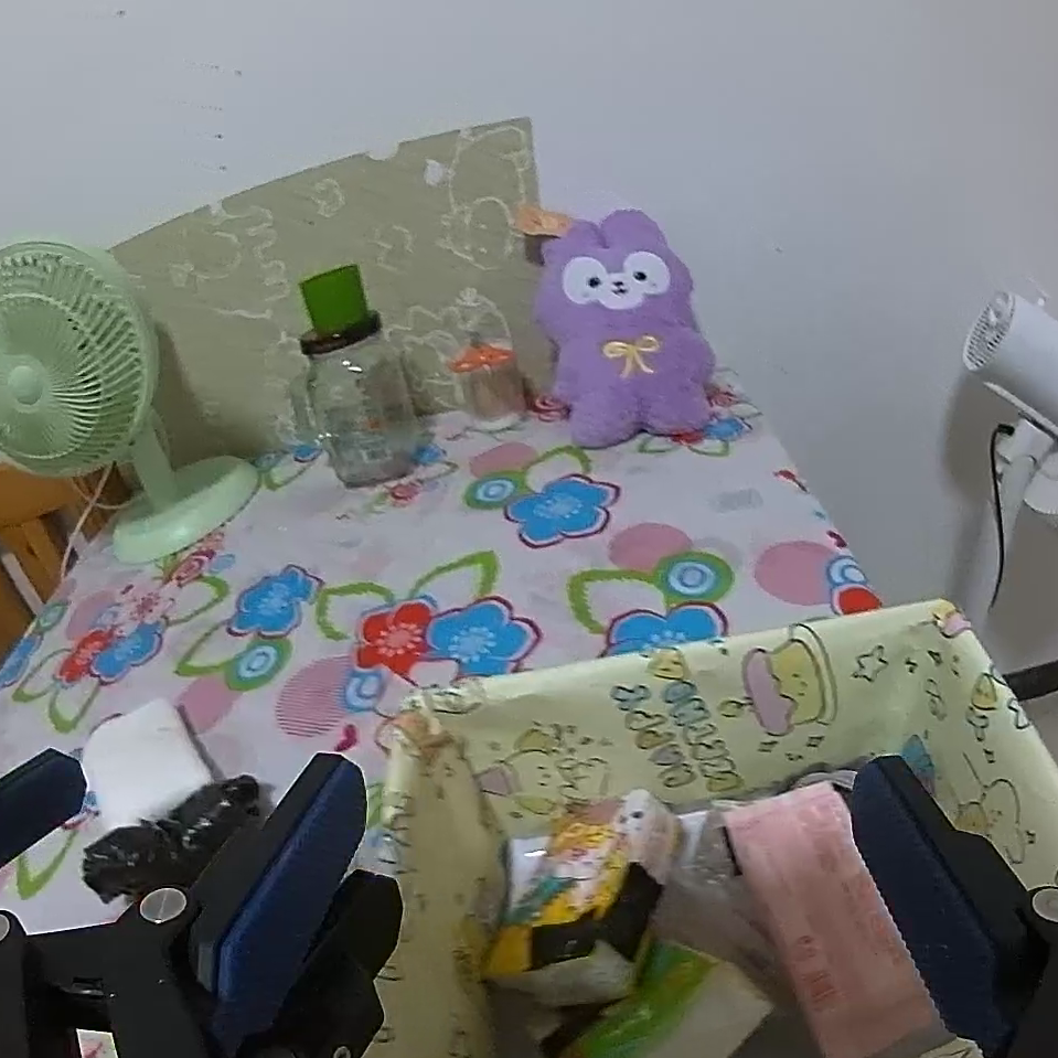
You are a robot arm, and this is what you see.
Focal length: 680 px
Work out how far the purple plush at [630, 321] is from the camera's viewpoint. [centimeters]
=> 53.5 cm
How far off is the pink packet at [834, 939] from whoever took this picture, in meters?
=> 0.178 m
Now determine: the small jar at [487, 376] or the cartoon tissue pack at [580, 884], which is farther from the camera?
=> the small jar
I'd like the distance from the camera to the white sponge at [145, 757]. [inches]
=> 12.3 in
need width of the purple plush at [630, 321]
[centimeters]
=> 12.7 cm
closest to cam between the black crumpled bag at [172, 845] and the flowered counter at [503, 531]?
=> the black crumpled bag
